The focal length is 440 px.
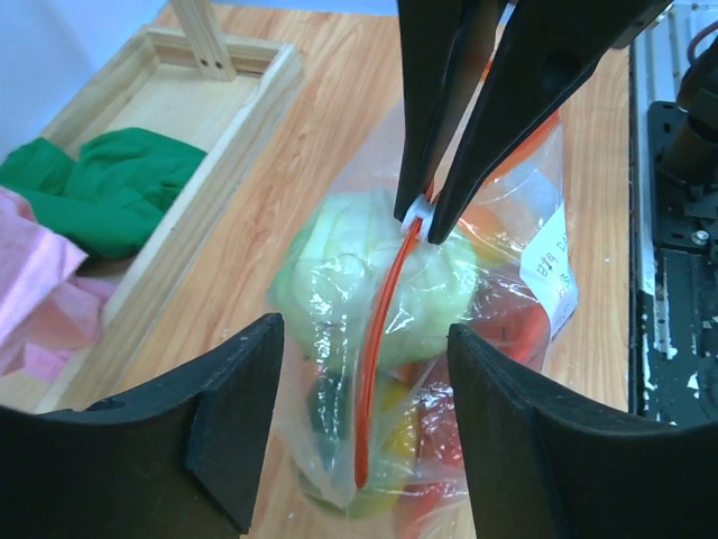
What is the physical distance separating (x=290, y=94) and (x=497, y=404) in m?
0.547

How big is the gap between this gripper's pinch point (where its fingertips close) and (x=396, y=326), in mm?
21

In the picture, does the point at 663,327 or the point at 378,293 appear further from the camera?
the point at 663,327

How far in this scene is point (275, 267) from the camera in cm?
44.2

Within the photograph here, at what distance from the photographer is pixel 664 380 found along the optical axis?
35.4 cm

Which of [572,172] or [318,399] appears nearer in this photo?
[318,399]

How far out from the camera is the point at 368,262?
16.8cm

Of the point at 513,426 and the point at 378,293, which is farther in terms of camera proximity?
the point at 378,293

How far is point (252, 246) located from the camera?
0.458 metres

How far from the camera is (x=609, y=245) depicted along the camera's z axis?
42.0cm

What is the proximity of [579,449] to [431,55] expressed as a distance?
0.091 meters

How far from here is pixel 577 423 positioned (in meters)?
0.066

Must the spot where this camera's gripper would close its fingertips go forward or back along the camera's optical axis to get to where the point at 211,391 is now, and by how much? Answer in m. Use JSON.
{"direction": "back", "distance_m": 0.066}

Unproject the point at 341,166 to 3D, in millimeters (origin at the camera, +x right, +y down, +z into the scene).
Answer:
(-28, -122, 502)

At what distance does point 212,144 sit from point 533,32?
0.510 m

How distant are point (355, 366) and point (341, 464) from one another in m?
0.038

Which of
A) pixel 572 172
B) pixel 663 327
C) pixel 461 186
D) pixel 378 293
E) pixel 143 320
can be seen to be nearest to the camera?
pixel 461 186

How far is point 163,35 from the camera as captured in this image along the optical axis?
585mm

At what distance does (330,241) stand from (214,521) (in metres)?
0.110

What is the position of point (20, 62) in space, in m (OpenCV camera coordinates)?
(-0.431, -0.263, 0.541)

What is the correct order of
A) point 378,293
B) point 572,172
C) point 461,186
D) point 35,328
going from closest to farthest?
point 461,186, point 378,293, point 35,328, point 572,172

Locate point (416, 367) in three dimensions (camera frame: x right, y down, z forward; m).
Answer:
(0.020, 0.037, 0.173)

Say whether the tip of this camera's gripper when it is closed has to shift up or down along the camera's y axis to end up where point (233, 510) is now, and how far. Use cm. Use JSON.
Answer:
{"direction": "down", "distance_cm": 3.4}

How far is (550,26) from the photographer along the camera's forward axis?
8.5 cm

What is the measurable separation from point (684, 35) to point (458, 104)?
2.082ft

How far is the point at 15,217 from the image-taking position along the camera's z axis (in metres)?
0.201

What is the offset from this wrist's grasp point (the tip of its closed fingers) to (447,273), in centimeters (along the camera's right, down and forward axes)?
(3.2, -1.9, 2.0)
